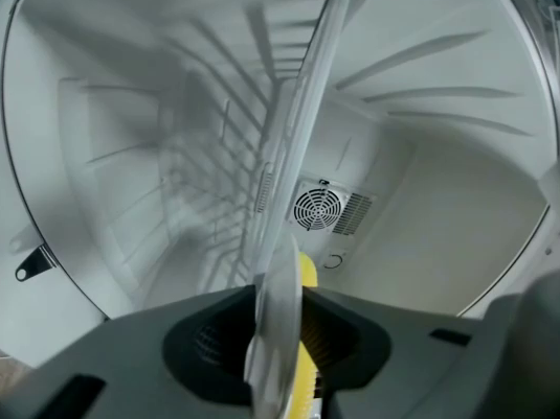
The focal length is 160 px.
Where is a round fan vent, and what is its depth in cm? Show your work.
Location: (317, 209)
Edge pixels: (296, 219), (338, 198)
Apparent span = √((338 - 296)² + (219 - 198)²) = 47 px
True span ≈ 8.0 cm
Depth = focal length · true span / apparent span = 160 · 8.0 / 47 = 27.2 cm
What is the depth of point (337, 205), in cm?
25.8
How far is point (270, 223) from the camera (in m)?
0.091
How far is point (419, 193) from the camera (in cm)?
19.9
